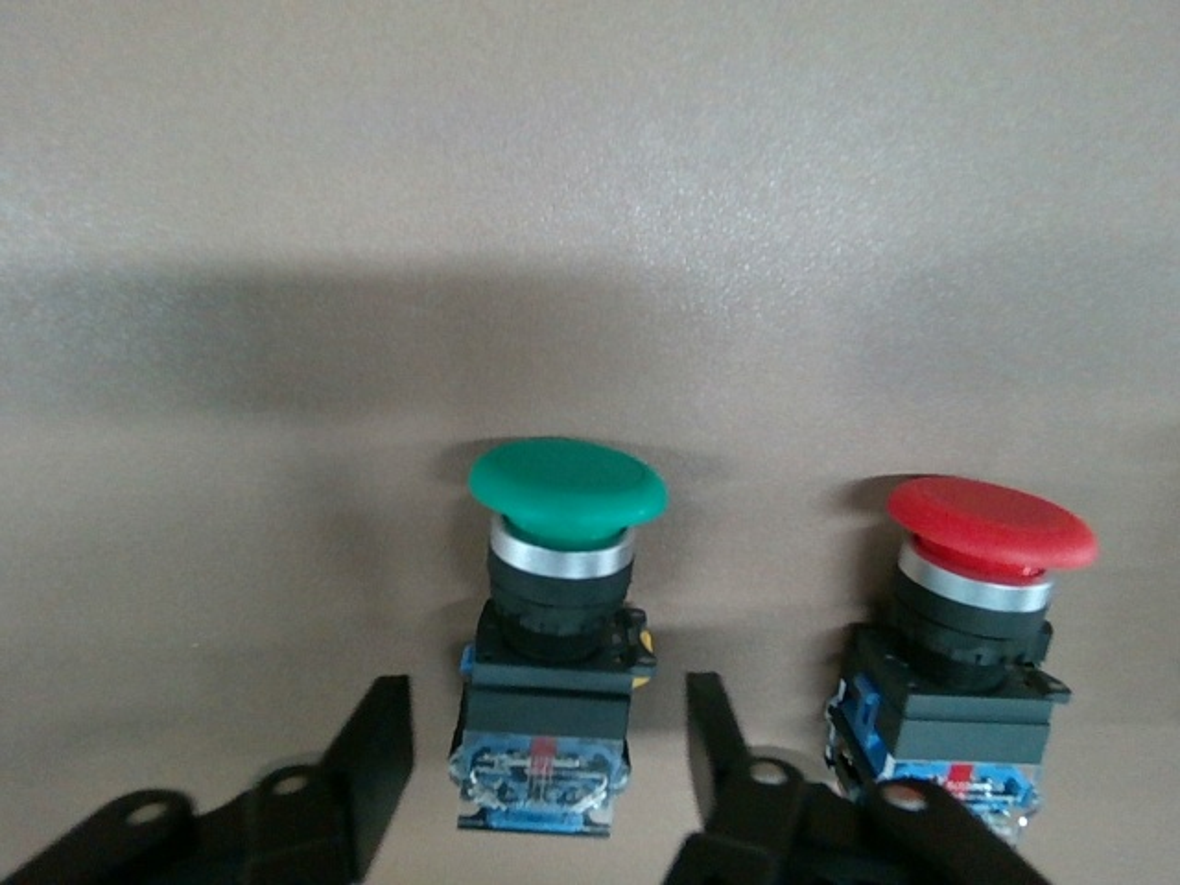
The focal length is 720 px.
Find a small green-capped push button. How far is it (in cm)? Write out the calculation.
Location: (566, 493)
Endpoints: (468, 480), (664, 508)
Size in pixels = √((664 − 468)² + (508 − 480)²) = 198 px
True size ≈ 3.8 cm
Depth = focal length × true size / size in pixels = 720 × 3.8 / 198 = 13.8 cm
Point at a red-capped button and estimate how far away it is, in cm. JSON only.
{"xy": [981, 530], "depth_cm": 13.6}
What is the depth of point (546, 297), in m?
0.147
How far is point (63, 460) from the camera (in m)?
0.148
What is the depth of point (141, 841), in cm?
9.8
